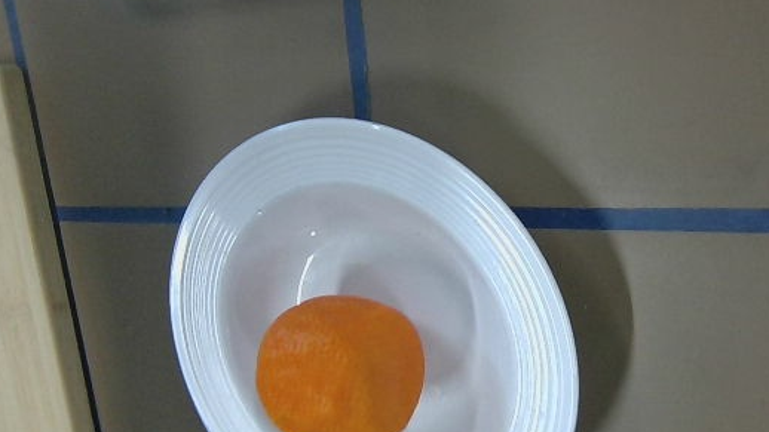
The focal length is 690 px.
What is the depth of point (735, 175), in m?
0.276
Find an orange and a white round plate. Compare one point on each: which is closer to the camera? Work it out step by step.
Orange: pixel (340, 364), depth: about 29.7 cm
White round plate: pixel (324, 207), depth: about 33.5 cm
Compare the depths: 29.7 < 33.5
Answer: orange
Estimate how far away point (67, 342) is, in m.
0.463
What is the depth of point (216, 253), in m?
0.357
